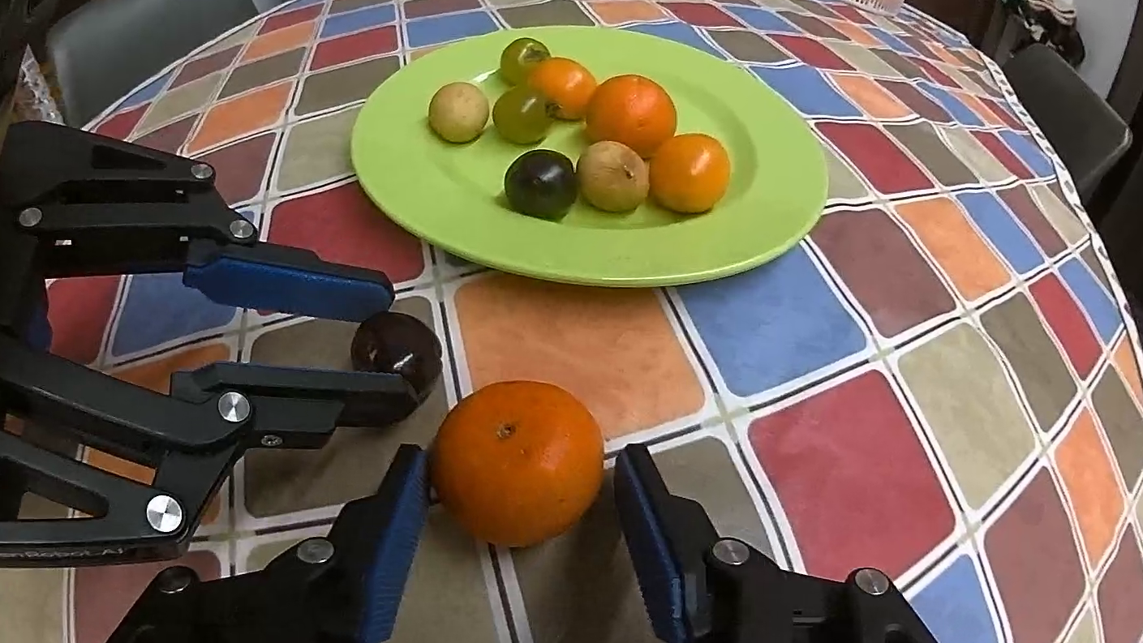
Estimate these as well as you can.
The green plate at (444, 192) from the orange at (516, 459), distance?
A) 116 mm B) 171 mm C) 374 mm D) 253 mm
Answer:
A
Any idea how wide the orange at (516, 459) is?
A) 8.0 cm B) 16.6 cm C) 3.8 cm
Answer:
C
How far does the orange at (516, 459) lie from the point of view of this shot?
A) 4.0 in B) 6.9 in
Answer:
A
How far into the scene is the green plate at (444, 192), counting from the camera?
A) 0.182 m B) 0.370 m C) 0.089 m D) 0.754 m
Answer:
A
